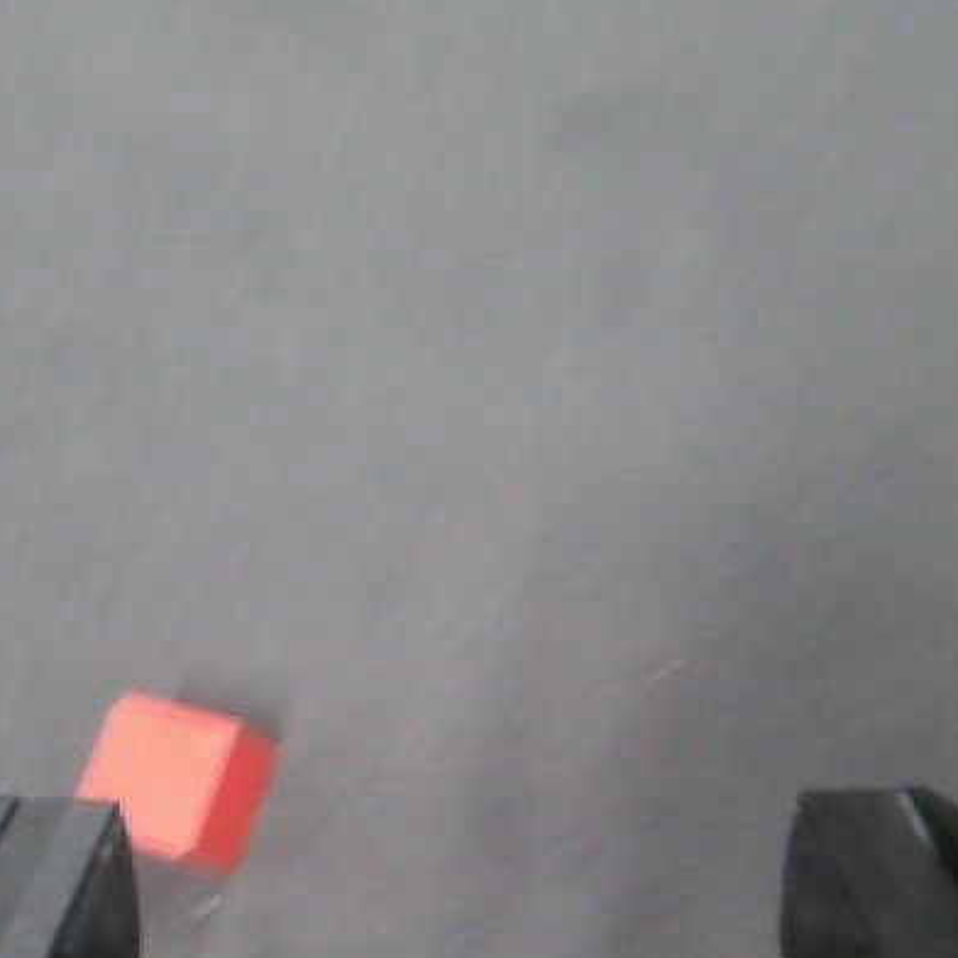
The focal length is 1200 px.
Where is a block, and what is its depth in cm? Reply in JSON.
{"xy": [186, 771], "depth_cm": 30.7}
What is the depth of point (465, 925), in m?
0.312
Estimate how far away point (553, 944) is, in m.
0.306
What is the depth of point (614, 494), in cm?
35.3
